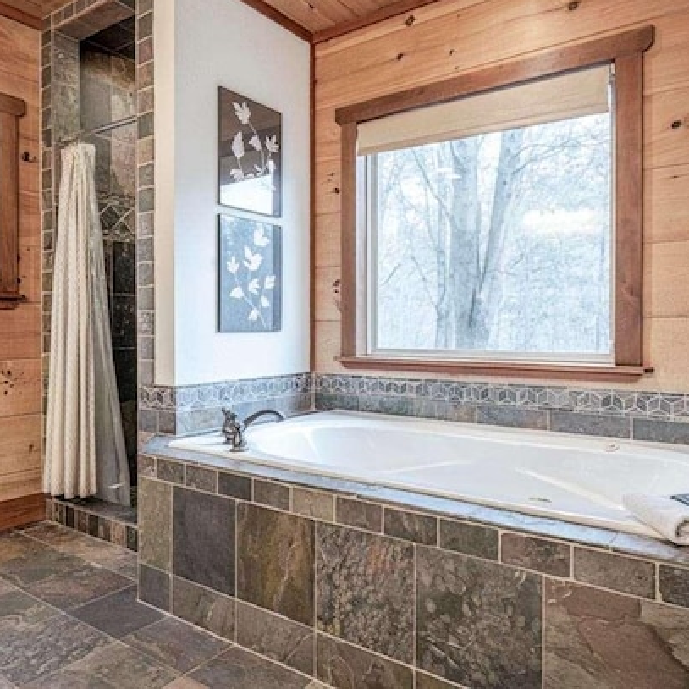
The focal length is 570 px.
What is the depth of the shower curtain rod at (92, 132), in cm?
278.7
